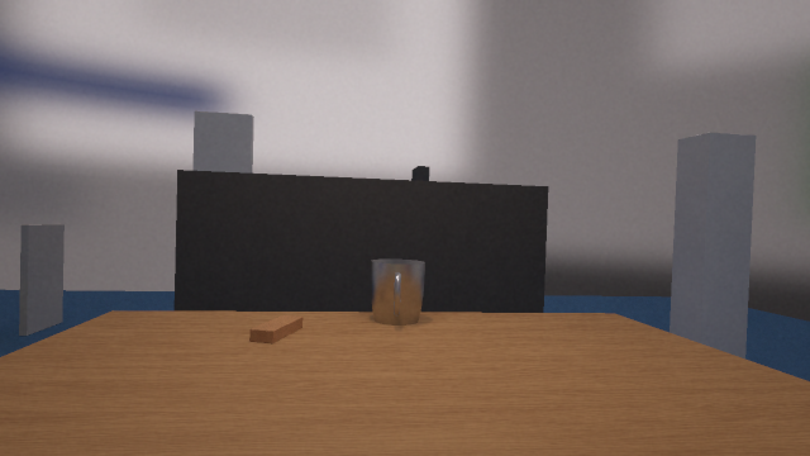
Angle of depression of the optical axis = 1°
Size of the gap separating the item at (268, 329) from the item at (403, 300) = 12.0 cm
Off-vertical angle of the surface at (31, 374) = 90°
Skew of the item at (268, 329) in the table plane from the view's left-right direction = 79°
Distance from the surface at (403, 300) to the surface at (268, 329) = 21.9 cm
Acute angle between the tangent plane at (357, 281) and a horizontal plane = 90°
